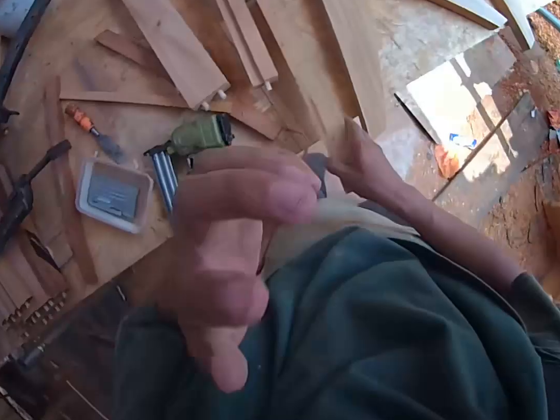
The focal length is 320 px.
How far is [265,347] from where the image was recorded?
0.755 ft

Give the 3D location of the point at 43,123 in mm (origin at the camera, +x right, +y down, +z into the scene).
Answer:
(-528, -181, 546)

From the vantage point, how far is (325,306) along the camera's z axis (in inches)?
9.96

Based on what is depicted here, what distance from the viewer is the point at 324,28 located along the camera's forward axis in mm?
524

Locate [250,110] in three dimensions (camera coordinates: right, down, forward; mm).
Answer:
(-54, -178, 551)

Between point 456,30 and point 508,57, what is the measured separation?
1.240 m

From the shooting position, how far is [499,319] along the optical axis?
7.77 inches

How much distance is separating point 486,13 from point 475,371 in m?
0.692

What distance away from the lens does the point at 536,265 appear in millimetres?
1424

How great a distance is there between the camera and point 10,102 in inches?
21.20

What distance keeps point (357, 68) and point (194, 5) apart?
0.344m

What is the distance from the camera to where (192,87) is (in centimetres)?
50.2

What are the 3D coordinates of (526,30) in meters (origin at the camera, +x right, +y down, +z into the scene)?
(0.566, -0.401, 0.477)

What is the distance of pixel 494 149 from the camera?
1361mm

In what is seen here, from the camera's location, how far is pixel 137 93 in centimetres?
55.0

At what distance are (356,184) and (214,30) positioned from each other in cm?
39.3
